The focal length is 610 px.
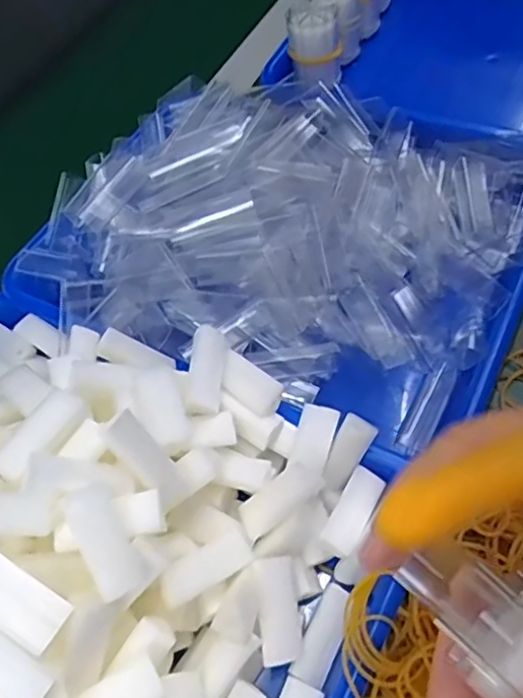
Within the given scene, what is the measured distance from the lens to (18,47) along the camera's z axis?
1.935m

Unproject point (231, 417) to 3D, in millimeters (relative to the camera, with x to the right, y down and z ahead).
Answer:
(-16, 36, 325)

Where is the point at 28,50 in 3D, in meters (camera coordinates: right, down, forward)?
(-0.764, -0.983, 1.991)

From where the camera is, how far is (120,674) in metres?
0.254

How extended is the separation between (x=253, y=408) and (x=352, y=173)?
170mm

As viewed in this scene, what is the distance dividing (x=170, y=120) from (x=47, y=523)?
324 millimetres

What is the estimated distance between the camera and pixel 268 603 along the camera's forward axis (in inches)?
11.52

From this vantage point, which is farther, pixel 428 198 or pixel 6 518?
pixel 428 198

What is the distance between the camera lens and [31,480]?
262 mm

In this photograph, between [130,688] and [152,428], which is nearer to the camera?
[130,688]

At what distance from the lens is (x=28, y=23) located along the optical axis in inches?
75.20

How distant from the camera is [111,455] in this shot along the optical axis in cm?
28.5

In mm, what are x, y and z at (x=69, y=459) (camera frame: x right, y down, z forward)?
(-86, 49, 277)

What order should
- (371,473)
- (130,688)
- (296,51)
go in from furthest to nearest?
1. (296,51)
2. (371,473)
3. (130,688)

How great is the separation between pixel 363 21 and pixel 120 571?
0.481 metres

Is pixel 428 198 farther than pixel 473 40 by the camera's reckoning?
No

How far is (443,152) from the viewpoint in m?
0.430

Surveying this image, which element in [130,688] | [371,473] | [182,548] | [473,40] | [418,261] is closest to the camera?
[130,688]

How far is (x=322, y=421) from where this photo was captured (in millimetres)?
326

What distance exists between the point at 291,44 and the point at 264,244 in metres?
0.213

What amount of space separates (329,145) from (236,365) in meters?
0.172

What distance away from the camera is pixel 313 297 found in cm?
37.1

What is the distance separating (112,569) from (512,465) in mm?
165
